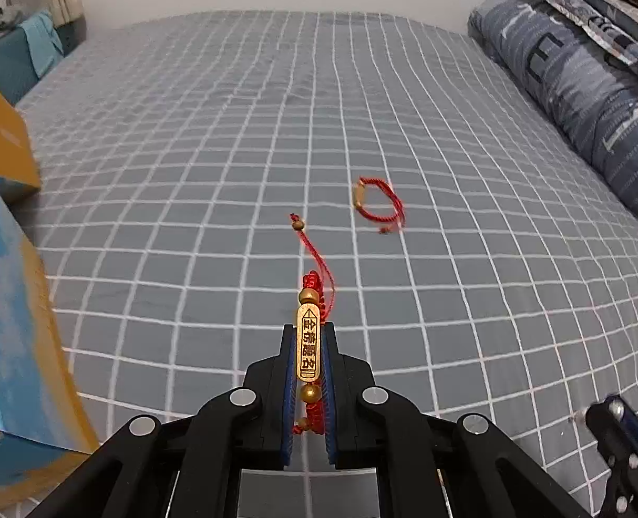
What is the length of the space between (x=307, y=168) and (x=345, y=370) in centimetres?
32.9

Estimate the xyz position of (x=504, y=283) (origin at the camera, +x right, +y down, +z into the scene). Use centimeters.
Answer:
(18.9, 2.5, 29.0)

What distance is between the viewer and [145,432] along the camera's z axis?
2.34 inches

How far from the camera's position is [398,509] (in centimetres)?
4.3

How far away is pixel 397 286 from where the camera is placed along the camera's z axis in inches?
10.91

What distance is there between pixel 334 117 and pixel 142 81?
1.539ft

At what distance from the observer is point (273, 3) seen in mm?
808

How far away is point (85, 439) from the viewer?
0.15 meters

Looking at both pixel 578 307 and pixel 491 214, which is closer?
pixel 578 307

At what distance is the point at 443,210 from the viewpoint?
1.161 feet

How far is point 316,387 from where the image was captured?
0.355 ft

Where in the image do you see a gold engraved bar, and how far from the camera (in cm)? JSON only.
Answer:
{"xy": [308, 351], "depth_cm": 11.3}

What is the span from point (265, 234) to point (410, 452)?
26.8 cm

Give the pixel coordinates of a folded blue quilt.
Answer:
[593, 109]

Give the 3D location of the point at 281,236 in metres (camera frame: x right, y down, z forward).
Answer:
(-0.035, -0.022, 0.308)

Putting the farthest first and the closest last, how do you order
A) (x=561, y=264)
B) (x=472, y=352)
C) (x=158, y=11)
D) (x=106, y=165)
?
1. (x=158, y=11)
2. (x=106, y=165)
3. (x=561, y=264)
4. (x=472, y=352)

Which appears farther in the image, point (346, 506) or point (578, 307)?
point (578, 307)

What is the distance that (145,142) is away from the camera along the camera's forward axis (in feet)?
1.35

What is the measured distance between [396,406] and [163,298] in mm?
233
